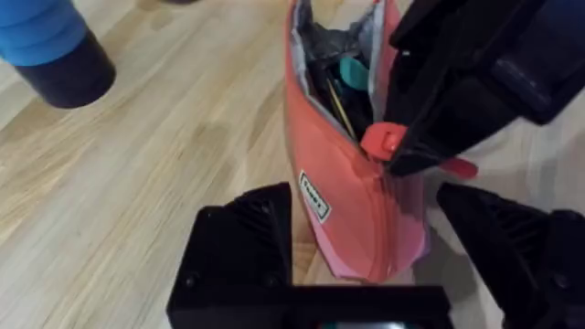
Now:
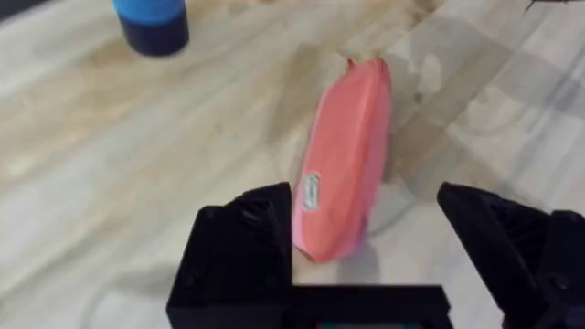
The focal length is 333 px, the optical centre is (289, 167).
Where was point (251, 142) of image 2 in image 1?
[224, 156]
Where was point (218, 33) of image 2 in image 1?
[148, 55]
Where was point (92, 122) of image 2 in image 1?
[24, 205]
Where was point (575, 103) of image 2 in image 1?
out of view
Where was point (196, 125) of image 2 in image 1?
[151, 162]
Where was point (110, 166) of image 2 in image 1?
[58, 251]
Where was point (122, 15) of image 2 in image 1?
[15, 67]
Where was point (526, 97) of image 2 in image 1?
out of view
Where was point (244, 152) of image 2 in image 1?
[219, 171]
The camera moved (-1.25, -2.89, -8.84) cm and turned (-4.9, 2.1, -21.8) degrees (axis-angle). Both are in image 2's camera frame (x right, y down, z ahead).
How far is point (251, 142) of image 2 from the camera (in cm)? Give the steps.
Same point in image 1: (224, 156)
Lens distortion: small
Corrected for the turn = (224, 156) rotated by (4.9, -2.1, 21.8) degrees = (225, 102)
Disparity in y = 102 − 142 = -40 px
Pixels from centre = 102 − 167 = -65 px
Depth = (focal length × move down − pixels from centre × move ahead) / disparity = (333 × (-2.89) − (-65) × (-8.84)) / (-40) = (-962.37 − 574.6) / (-40) = -1536.97 / (-40) = 38.4 cm
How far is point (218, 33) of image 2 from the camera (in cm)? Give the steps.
Same point in image 1: (148, 55)
Lens distortion: small
Corrected for the turn = (148, 55) rotated by (4.9, -2.1, 21.8) degrees = (188, -29)
Disparity in y = -29 − 33 = -62 px
Pixels from centre = -29 − 167 = -196 px
Depth = (focal length × move down − pixels from centre × move ahead) / disparity = (333 × (-2.89) − (-196) × (-8.84)) / (-62) = (-962.37 − 1732.64) / (-62) = -2695.01 / (-62) = 43.5 cm
